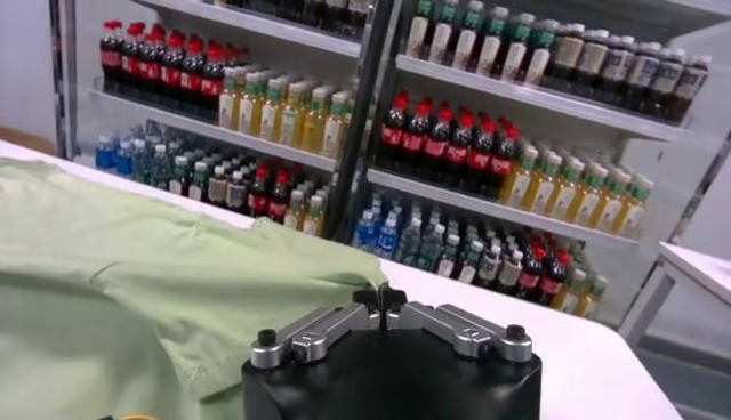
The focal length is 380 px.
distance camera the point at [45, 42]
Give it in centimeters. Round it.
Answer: That's 191cm.
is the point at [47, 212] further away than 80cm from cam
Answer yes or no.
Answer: no
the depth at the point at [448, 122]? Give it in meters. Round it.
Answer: Its depth is about 1.20m.
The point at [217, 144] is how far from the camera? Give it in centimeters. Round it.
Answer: Close to 153cm.
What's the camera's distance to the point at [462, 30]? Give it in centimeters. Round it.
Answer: I'd estimate 114cm.
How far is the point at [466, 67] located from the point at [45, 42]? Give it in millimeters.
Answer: About 2124mm, straight-line.
